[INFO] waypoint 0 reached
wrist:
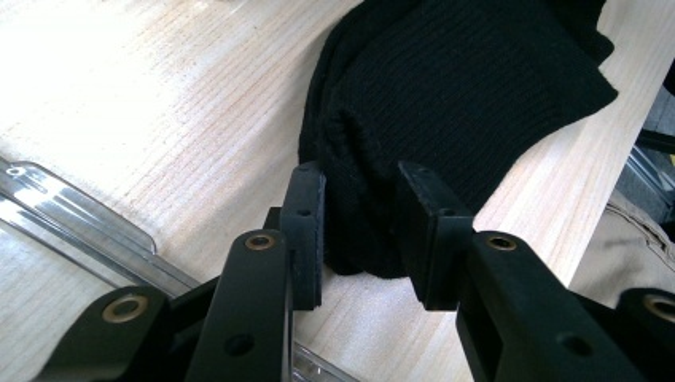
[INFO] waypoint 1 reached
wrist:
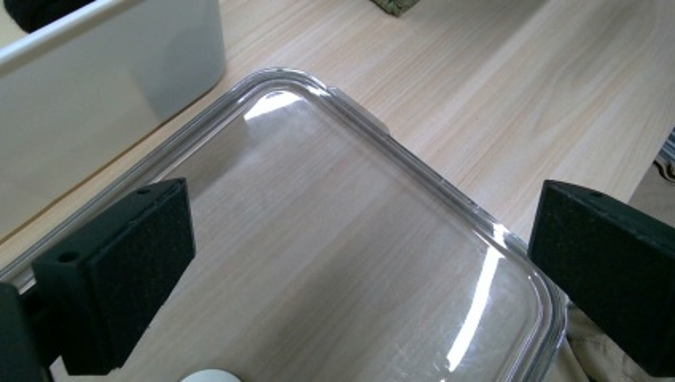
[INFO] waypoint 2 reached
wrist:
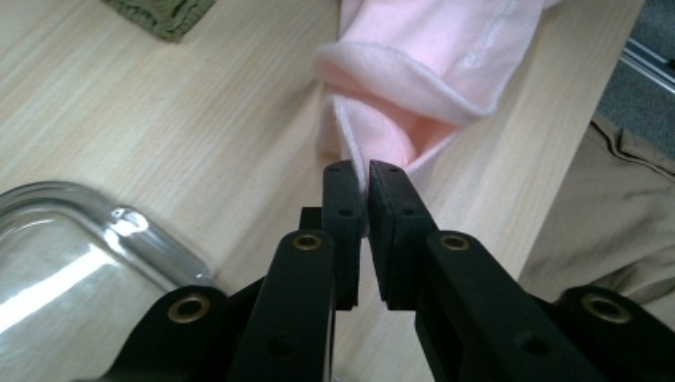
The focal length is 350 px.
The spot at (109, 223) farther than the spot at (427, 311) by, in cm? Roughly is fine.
5

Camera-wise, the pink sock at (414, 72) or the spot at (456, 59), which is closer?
pink sock at (414, 72)

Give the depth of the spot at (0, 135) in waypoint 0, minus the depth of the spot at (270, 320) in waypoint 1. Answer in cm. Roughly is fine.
-6

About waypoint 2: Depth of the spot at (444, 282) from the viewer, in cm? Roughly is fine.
7

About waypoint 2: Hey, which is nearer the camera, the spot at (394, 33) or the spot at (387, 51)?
spot at (387, 51)

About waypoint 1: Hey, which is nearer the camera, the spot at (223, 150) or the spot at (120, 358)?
spot at (120, 358)

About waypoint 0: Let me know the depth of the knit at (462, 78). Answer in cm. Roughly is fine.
12

